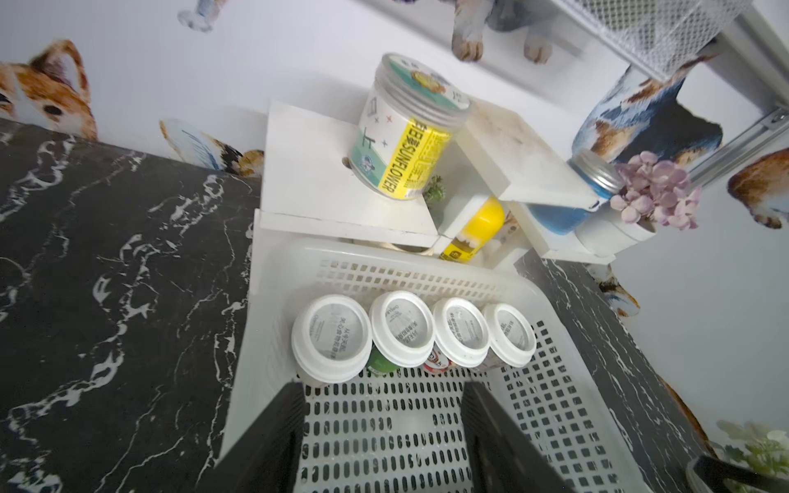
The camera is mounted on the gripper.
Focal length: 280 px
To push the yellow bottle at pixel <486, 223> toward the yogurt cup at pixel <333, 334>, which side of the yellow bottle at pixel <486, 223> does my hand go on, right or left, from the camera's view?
Right

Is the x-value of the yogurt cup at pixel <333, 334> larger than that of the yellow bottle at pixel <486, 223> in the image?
No

